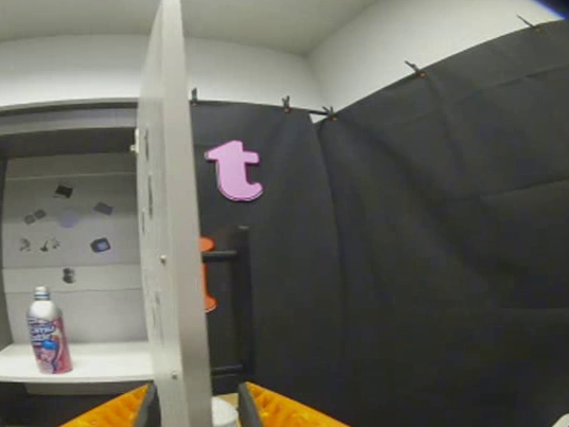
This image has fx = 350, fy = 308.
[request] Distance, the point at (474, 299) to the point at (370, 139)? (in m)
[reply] Estimated: 0.753 m.
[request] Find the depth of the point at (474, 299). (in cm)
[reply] It's 85.8 cm away.
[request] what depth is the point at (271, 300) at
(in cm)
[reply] Maybe 111.8 cm.
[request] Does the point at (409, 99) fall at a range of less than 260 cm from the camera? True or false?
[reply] True
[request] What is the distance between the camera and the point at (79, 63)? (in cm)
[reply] The camera is 151.6 cm from the point at (79, 63).
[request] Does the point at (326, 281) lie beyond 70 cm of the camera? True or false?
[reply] True
